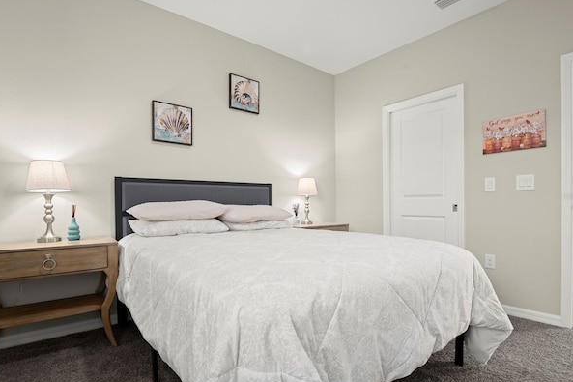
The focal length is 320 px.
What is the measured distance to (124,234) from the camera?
99.3 inches

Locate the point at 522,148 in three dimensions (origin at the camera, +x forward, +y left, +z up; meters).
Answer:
(2.60, -1.92, 0.35)

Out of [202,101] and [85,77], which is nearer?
[85,77]

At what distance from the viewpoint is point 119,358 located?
1.91m

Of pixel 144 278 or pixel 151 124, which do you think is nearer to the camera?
pixel 144 278

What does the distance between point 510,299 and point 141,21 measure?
3884mm

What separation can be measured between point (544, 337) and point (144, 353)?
104 inches

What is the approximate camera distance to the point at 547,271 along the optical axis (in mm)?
2469

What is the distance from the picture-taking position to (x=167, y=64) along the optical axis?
285cm

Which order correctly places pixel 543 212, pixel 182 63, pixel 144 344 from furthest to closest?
pixel 182 63 → pixel 543 212 → pixel 144 344

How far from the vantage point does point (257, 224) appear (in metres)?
2.69

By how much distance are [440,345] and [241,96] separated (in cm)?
279

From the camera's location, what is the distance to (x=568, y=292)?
2341 mm

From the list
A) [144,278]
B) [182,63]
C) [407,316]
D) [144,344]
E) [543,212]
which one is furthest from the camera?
[182,63]

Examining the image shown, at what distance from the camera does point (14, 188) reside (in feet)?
7.07

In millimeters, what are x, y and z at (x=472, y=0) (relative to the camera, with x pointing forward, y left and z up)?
(2720, -1570, 1609)

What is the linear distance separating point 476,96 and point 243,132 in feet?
7.31

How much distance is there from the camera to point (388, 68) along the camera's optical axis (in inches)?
143

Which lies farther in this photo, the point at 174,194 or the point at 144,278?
the point at 174,194

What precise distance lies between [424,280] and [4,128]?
2695 mm

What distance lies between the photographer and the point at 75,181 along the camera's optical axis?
2370mm

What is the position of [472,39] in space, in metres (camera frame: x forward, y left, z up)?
(2.93, -1.70, 1.38)

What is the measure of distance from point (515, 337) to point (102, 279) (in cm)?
299
